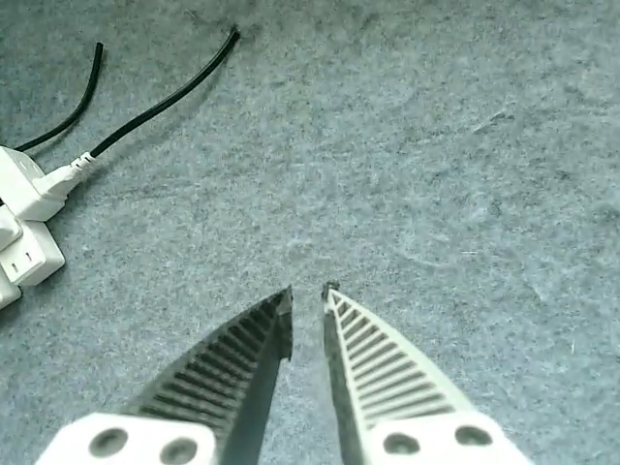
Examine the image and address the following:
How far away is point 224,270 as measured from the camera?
0.898 feet

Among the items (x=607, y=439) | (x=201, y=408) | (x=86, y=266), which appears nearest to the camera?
(x=201, y=408)

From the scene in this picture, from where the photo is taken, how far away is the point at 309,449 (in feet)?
0.84

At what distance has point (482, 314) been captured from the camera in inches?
9.74

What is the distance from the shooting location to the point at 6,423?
0.29 meters

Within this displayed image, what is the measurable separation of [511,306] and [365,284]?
8.2 cm

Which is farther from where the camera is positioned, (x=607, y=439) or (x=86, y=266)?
(x=86, y=266)

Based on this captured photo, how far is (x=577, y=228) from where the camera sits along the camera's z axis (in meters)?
0.24

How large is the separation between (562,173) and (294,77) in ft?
0.56

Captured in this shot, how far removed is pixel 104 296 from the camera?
0.29 meters

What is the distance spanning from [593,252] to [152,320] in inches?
10.35

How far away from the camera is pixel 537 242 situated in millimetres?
247

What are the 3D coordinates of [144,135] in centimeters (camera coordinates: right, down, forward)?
(-11.0, -6.5, 29.3)

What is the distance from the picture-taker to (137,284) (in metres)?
0.28

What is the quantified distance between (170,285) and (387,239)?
140 millimetres

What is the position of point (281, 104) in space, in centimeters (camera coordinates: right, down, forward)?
(-1.8, -8.2, 27.9)

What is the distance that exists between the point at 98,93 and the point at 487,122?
0.840ft

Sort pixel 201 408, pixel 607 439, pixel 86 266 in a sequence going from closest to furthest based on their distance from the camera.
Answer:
pixel 201 408
pixel 607 439
pixel 86 266

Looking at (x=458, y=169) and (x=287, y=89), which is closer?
(x=458, y=169)

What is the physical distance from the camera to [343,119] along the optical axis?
0.892ft

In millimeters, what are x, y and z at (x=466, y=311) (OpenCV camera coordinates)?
(89, 45, 249)

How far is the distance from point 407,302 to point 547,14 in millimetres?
190

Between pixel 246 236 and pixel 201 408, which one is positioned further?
pixel 246 236
